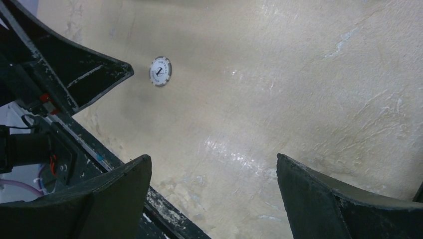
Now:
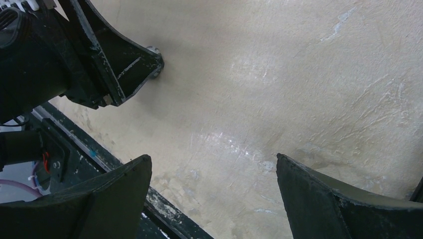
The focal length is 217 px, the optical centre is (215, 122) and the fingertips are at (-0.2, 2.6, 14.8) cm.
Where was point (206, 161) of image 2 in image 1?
[212, 167]
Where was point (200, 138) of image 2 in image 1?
[207, 145]
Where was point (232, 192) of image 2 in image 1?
[237, 199]
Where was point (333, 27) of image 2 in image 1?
[337, 45]
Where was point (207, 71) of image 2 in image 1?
[216, 82]
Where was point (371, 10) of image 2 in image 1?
[371, 30]
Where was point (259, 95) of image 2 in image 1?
[266, 105]
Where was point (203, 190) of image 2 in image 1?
[208, 196]
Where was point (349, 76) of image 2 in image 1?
[351, 91]
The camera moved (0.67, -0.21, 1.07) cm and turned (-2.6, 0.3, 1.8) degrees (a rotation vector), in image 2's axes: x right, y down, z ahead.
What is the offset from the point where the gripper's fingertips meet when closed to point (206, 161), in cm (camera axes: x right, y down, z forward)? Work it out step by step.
Same point in image 1: (212, 167)
Lens distortion: small
Without the rotation = (212, 167) rotated by (2.6, -0.3, -1.8) degrees = (212, 157)
Disparity in x = 212 - 206 = 6 px, too small to triangulate
Depth ≈ 23.3 cm
Right of the camera = (x - centre x) * depth / focal length = (206 - 215) * 23.3 / 217 = -1.0 cm
Down from the camera = (y - centre y) * depth / focal length = (161 - 122) * 23.3 / 217 = 4.2 cm
Offset = (right, down, depth) - fingertips = (-1.0, 4.2, 23.3) - (-0.2, 2.6, 14.8) = (-0.8, 1.6, 8.5) cm
Between the fingers? no
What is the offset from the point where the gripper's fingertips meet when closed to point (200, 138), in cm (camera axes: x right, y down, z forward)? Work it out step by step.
Same point in image 1: (207, 145)
Lens distortion: small
Without the rotation = (207, 145) rotated by (2.6, -0.3, -1.8) degrees = (206, 135)
Disparity in x = 206 - 200 = 6 px, too small to triangulate
Depth ≈ 23.6 cm
Right of the camera = (x - centre x) * depth / focal length = (200 - 215) * 23.6 / 217 = -1.6 cm
Down from the camera = (y - centre y) * depth / focal length = (138 - 122) * 23.6 / 217 = 1.7 cm
Offset = (right, down, depth) - fingertips = (-1.6, 1.7, 23.6) - (-0.2, 2.6, 14.8) = (-1.4, -0.9, 8.8) cm
Between the fingers? no
